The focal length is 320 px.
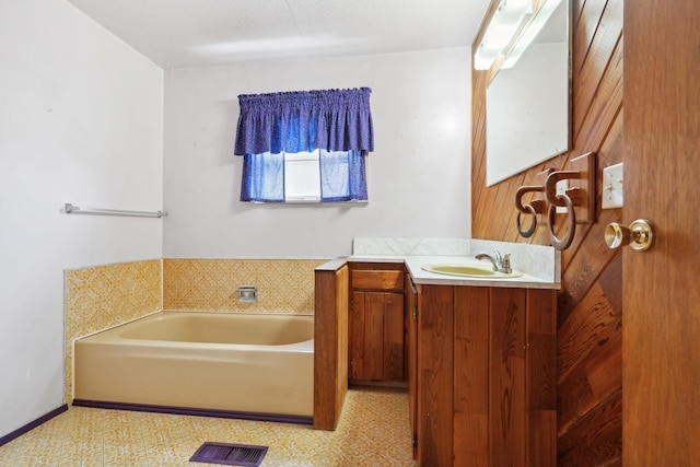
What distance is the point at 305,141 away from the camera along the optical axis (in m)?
2.46

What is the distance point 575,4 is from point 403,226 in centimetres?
160

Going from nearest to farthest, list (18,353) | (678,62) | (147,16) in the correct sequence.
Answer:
(678,62) → (18,353) → (147,16)

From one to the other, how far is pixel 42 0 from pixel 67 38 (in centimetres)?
19

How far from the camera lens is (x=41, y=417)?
173 cm

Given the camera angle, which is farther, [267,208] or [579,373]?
[267,208]

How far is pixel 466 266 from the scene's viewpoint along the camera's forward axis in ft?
5.66

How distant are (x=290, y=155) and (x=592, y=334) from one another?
2.24 metres

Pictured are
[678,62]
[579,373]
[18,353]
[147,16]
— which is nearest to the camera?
[678,62]

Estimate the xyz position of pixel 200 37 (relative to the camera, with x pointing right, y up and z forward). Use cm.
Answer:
(-106, 139, 225)

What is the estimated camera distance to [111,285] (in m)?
2.16

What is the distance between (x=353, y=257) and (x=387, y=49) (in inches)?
63.0

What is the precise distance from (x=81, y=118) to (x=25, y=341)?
132 cm

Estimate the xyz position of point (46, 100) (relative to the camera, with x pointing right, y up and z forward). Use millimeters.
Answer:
(-1689, 743, 1758)

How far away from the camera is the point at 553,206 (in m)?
1.12

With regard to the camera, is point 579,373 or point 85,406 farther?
point 85,406

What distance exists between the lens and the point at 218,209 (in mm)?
2633

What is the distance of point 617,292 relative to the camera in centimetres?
92

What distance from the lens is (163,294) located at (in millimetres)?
2650

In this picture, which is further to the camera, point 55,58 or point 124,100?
point 124,100

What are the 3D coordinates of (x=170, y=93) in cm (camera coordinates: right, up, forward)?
(-152, 118, 267)

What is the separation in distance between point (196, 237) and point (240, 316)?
762 millimetres

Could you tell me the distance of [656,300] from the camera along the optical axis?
521 millimetres
